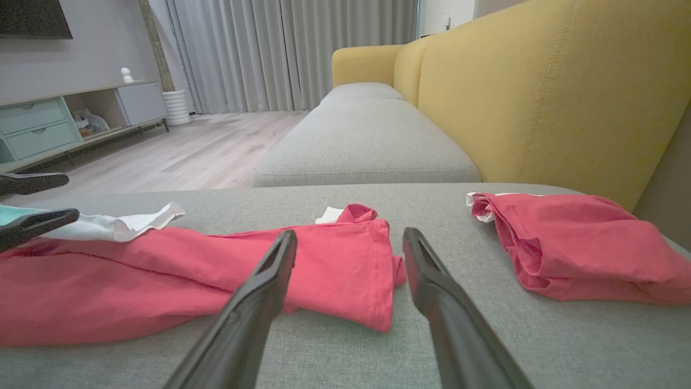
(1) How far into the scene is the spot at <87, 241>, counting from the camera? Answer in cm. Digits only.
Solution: 21.6
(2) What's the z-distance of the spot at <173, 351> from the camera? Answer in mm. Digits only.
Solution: 182
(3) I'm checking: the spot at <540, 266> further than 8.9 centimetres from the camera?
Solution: Yes.
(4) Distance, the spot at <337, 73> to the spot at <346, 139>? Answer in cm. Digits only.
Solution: 219.1
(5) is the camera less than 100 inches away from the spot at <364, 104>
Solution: Yes.
